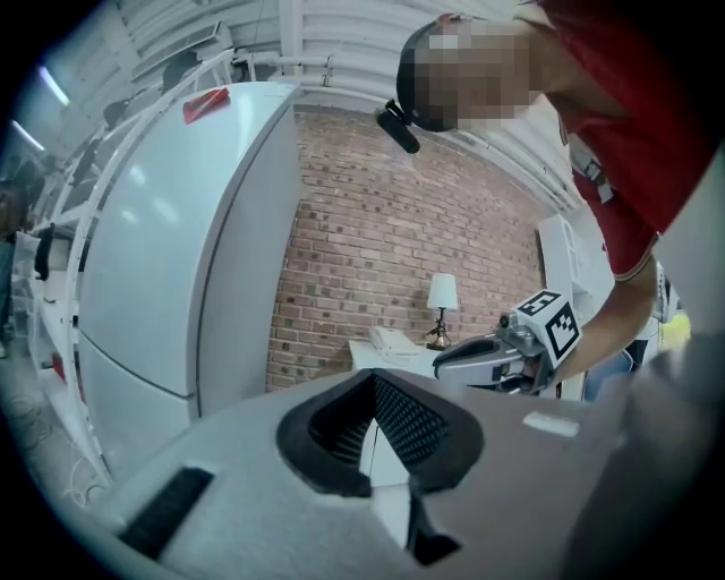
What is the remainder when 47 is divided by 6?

The remainder is 5.

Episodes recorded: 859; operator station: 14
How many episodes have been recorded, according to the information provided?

859 episodes

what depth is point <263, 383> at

Estimated at 0.642 m.

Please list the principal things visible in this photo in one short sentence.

The photo shows a person in a red shirt, a refrigerator, a brick-patterned wall, a table lamp, metal shelving and gripper devices.

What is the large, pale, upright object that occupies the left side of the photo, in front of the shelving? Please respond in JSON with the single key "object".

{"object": "refrigerator"}

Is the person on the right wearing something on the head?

Yes, the person on the right is wearing dark headgear.

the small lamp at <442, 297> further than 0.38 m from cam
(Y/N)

Y

